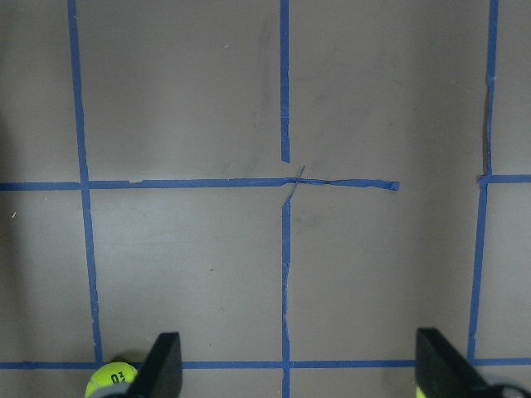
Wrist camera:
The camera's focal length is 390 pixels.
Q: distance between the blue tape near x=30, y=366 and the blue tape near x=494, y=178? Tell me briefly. Around 24.7 inches, point to point.
